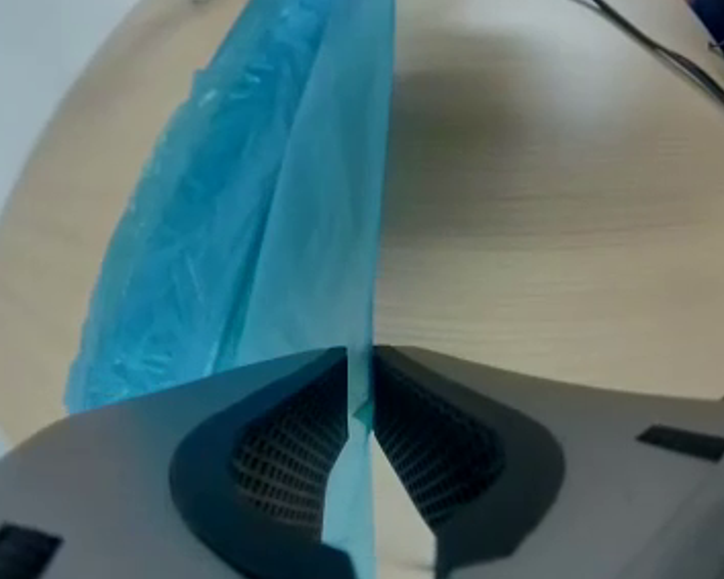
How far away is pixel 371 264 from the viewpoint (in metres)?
0.194

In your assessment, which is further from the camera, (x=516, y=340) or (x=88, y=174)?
(x=88, y=174)

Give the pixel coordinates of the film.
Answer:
(264, 207)

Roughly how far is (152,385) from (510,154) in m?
0.303

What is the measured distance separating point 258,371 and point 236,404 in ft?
0.072

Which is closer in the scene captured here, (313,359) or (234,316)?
(313,359)

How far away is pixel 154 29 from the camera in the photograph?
13.54 inches

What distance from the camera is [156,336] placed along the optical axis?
22.2 cm

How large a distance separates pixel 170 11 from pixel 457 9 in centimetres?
51.9

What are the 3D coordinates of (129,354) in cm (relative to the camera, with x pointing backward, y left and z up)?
(-22.5, 18.5, -6.4)

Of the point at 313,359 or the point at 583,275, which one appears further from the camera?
the point at 583,275

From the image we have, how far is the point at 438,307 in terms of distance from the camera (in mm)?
183

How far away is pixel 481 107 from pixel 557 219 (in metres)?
0.102

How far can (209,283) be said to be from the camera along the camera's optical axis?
0.215 m

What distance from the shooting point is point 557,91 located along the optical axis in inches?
7.18

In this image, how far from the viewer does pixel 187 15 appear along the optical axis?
1.077ft

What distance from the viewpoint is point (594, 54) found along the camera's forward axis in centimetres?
17.7

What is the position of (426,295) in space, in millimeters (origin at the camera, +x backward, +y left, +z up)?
(-186, -38, -4)
